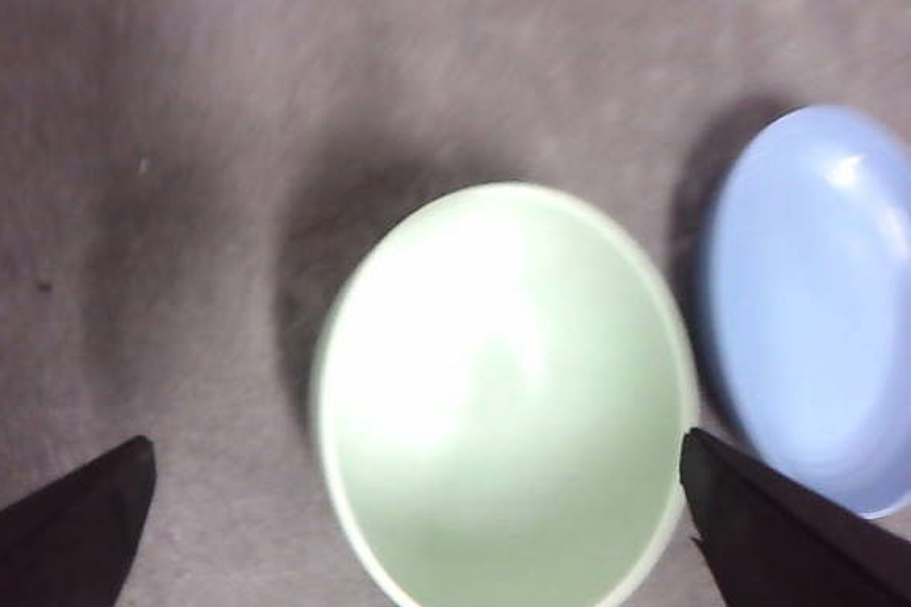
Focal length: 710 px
the bowl at column 504, row 405 forward distance from tips along the approach axis:
5.2 inches.
the plate at column 811, row 305 distance from fingertips:
12.0 inches.
the bowl at column 504, row 405 lateral position vs fingertips:
Right 1.2 inches.
